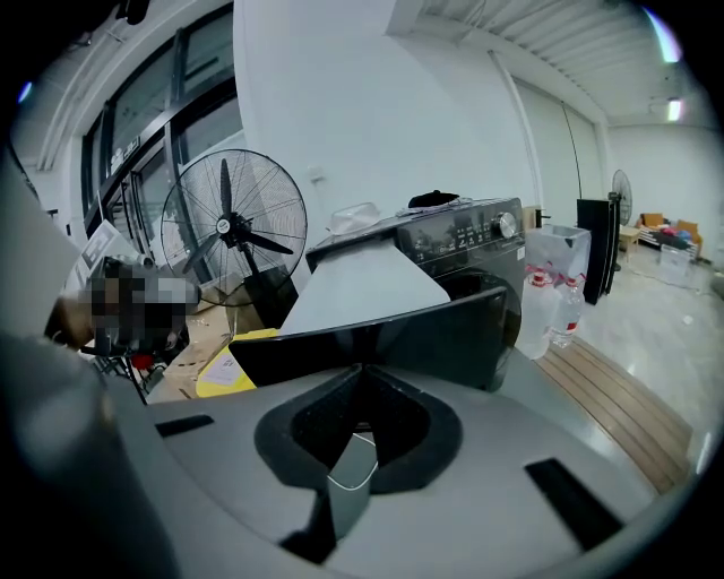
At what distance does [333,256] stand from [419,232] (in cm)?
19.5

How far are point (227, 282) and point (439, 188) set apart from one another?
1.664 m

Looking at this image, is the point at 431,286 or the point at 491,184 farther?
the point at 491,184

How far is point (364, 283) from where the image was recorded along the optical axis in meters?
0.208

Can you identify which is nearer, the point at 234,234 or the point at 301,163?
the point at 234,234

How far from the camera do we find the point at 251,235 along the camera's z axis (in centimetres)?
75.1

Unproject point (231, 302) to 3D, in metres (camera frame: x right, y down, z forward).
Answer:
(-0.885, 0.107, 1.001)

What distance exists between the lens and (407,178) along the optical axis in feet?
3.277

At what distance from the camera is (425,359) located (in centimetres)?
12.1

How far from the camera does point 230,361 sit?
1.759 ft

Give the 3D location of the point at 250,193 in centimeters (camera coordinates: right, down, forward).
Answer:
(-59.7, -50.2, 76.2)

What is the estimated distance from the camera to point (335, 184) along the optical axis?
988mm

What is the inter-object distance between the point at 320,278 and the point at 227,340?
1.106m

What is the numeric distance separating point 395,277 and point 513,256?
433 millimetres

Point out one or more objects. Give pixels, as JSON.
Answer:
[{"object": "panel", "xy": [390, 335]}]

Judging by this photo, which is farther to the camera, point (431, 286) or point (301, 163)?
point (301, 163)

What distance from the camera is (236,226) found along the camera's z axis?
0.705m

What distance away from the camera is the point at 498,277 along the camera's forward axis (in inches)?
15.39
